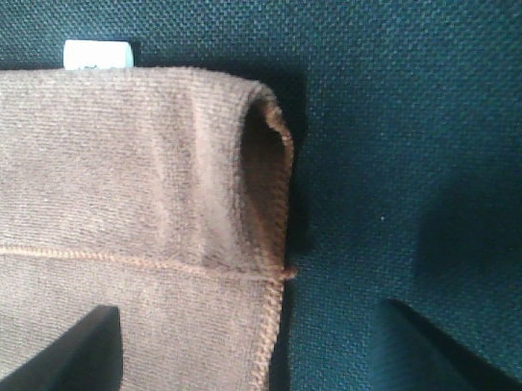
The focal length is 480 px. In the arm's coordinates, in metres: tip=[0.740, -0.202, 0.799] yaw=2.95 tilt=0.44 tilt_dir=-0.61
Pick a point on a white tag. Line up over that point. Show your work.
White tag: pixel (98, 53)
Spot straight below the gripper: (273, 306)
Error right in the image ≈ -0.067 m
Error up in the image ≈ 0.075 m
Image right, in the arm's axes = (cos(yaw), sin(yaw)) = (cos(2.95), sin(2.95)) = (-0.982, 0.190)
Image up, in the arm's axes = (-sin(yaw), cos(yaw)) = (-0.190, -0.982)
Move = error right × image right + error up × image up = -0.067 × (-0.982, 0.190) + 0.075 × (-0.190, -0.982) = (0.052, -0.086) m
Goal = tip + move = (0.740, -0.202) + (0.052, -0.086) = (0.792, -0.288) m
Length of the move = √(0.052² + (-0.086)²) = 0.100 m
Lined up to begin with (within 0.02 m)? 0.100 ≥ 0.02, so no
